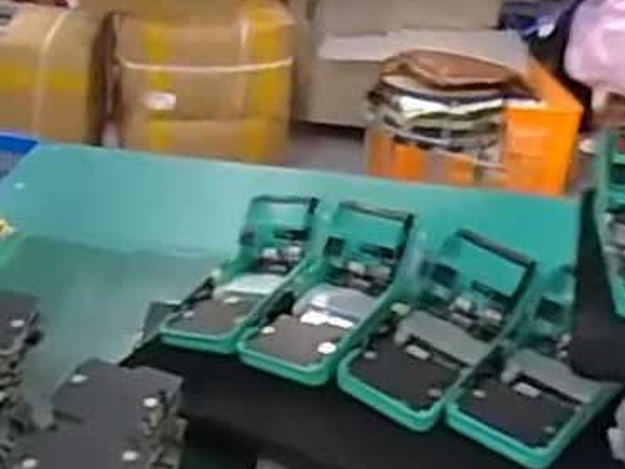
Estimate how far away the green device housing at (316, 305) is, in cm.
75.1
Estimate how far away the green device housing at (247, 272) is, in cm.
80.2
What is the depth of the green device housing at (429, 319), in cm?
71.2
